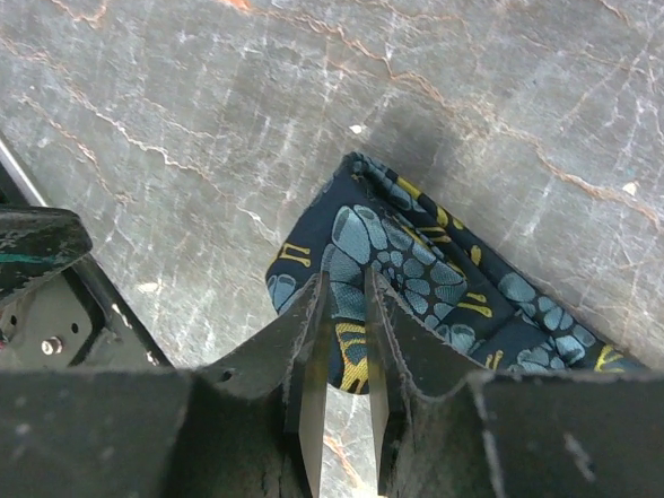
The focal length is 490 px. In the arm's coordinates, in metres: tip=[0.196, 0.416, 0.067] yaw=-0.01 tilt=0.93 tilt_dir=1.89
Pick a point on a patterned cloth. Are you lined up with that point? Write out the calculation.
Patterned cloth: pixel (373, 224)
Spot straight below the gripper: (346, 283)
Gap right in the image ≈ 0.008 m
Gap up in the image ≈ 0.018 m
Image right, in the arm's axes = (cos(yaw), sin(yaw)) = (cos(-0.01), sin(-0.01)) = (1.000, -0.010)
Image up, in the arm's axes = (-sin(yaw), cos(yaw)) = (0.010, 1.000)
Move = gap right × image right + gap up × image up = 0.008 × (1.000, -0.010) + 0.018 × (0.010, 1.000) = (0.008, 0.018) m
New position = tip + move = (0.196, 0.416) + (0.008, 0.018) = (0.204, 0.434) m
Length of the move = √(0.008² + 0.018²) = 0.01970 m
Lined up (within 0.02 m)? 0.01970 < 0.02, so yes
